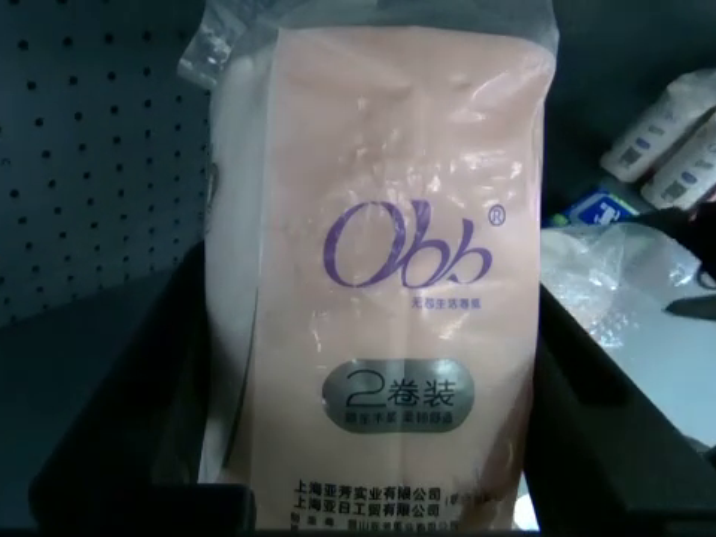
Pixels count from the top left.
- Which is the more faraway one, point (381,220) or point (108,236)?
a) point (381,220)
b) point (108,236)
- b
- I need to know which is nearer the camera, point (38,218) or point (239,451).
a) point (239,451)
b) point (38,218)
- a
- Point (108,236) is how far from point (388,404)?
a) 296.5 centimeters
b) 151.0 centimeters
c) 76.9 centimeters
d) 39.1 centimeters
- d
